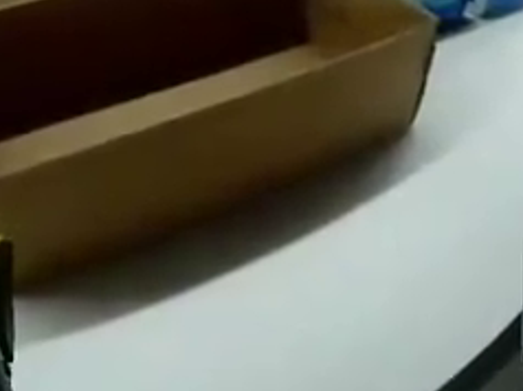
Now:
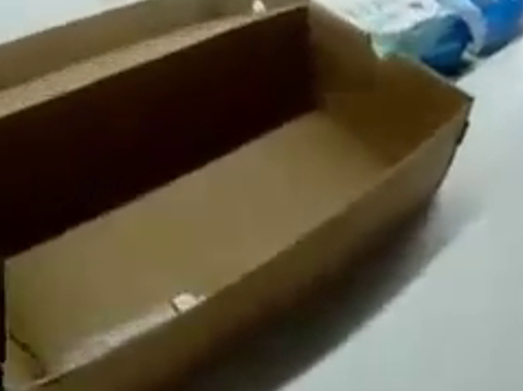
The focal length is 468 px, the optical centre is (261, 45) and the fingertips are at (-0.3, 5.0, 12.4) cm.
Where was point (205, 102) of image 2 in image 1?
[195, 18]
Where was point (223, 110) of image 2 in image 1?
[212, 30]
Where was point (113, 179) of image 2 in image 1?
[106, 78]
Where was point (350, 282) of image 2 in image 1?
[313, 186]
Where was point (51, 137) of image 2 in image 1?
[51, 29]
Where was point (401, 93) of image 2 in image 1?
[371, 18]
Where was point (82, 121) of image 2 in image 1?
[79, 18]
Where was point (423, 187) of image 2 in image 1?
[389, 107]
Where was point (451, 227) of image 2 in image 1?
[427, 153]
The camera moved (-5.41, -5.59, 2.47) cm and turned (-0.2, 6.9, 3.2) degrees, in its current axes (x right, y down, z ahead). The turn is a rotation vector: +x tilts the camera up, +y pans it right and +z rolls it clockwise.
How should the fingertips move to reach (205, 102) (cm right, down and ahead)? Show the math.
Match in image 1: (195, 18)
Lens distortion: small
With the camera's turn undone = (195, 18) rotated by (0.2, -6.9, -3.2) degrees = (135, 21)
Disparity in y = 21 − 102 = -81 px
Pixels from centre = 21 − 45 = -24 px
Depth = (focal length × move down − pixels from centre × move ahead) / disparity = (468 × (-5.59) − (-24) × 2.47) / (-81) = (-2616.12 − (-59.28)) / (-81) = -2556.84 / (-81) = 31.6 cm
Right of the camera = (x − centre x) × depth / focal length = (205 − 261) × 31.6 / 468 = -3.8 cm
Down from the camera = (y − centre y) × depth / focal length = (102 − 45) × 31.6 / 468 = 3.8 cm
Offset = (right, down, depth) − fingertips = (-3.8, 3.8, 31.6) − (-0.3, 5.0, 12.4) = (-3.5, -1.2, 19.2) cm
Is that point where the fingertips would close? no
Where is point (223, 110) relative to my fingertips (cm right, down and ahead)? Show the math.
Match in image 1: (212, 30)
Lens distortion: small
With the camera's turn undone = (212, 30) rotated by (0.2, -6.9, -3.2) degrees = (153, 32)
Disparity in y = 32 − 110 = -78 px
Pixels from centre = 32 − 45 = -13 px
Depth = (focal length × move down − pixels from centre × move ahead) / disparity = (468 × (-5.59) − (-13) × 2.47) / (-78) = (-2616.12 − (-32.11)) / (-78) = -2584.01 / (-78) = 33.1 cm
Right of the camera = (x − centre x) × depth / focal length = (223 − 261) × 33.1 / 468 = -2.7 cm
Down from the camera = (y − centre y) × depth / focal length = (110 − 45) × 33.1 / 468 = 4.6 cm
Offset = (right, down, depth) − fingertips = (-2.7, 4.6, 33.1) − (-0.3, 5.0, 12.4) = (-2.4, -0.4, 20.7) cm
Is that point where the fingertips would close? no
